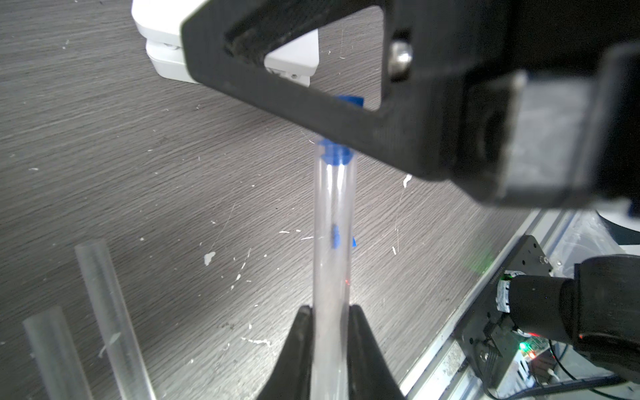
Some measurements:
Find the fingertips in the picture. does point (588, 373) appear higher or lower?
Lower.
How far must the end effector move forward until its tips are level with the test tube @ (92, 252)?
About 6.2 cm.
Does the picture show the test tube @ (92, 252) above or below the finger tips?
Above.
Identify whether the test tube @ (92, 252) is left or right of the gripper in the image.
Left.
